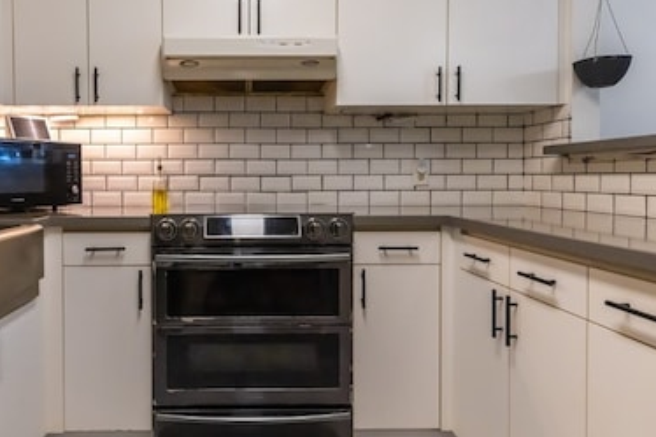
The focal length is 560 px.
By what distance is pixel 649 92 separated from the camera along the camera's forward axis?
8.55 ft

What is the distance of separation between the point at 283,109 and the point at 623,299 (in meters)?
1.78

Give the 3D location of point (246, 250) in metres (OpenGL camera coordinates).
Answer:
(-0.32, -0.12, -2.16)

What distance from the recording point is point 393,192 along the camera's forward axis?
2884 mm

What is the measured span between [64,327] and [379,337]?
1285 mm

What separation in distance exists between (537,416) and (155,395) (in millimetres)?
1329

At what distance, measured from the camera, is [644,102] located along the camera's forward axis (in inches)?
103

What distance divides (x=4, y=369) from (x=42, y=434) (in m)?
0.61

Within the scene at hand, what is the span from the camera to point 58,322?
2.11m

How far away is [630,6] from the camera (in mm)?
2567

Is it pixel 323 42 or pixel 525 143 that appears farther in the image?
pixel 525 143

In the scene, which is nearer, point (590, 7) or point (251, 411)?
point (251, 411)

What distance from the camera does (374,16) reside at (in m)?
2.51

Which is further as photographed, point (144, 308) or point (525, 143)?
point (525, 143)

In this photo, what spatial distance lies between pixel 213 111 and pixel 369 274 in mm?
1109

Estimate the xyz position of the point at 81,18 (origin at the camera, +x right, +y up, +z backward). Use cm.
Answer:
(-109, 88, -229)

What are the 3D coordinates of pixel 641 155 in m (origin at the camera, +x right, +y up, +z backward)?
(1.10, 0.23, -2.22)

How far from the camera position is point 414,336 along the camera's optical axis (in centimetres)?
239

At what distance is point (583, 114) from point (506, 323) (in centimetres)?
119

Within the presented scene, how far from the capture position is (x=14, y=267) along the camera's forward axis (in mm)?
1582

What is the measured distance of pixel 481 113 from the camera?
9.50 feet
